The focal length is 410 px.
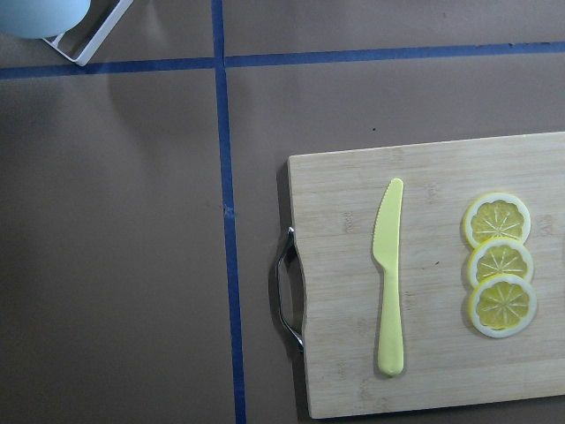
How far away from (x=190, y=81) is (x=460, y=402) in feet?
1.230

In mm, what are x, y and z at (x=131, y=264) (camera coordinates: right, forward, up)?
(-136, 369, -45)

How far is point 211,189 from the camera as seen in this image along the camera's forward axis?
1.212 ft

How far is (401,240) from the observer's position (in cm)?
36.0

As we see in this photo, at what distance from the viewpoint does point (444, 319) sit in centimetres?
36.3

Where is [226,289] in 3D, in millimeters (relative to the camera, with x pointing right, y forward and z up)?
(-51, 372, -68)

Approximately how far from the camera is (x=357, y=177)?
1.175ft

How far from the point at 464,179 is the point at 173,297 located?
10.99 inches

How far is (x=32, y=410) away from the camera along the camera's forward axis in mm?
368

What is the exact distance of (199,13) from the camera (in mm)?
365

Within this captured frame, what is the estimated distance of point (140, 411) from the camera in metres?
0.372

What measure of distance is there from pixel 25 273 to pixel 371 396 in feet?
1.072

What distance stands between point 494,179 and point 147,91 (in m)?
0.317

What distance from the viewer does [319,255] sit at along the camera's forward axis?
360mm

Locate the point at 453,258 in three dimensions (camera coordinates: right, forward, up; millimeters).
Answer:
(150, 361, -39)

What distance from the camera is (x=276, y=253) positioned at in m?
0.372

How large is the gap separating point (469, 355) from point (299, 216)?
0.195m

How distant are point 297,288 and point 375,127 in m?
0.162
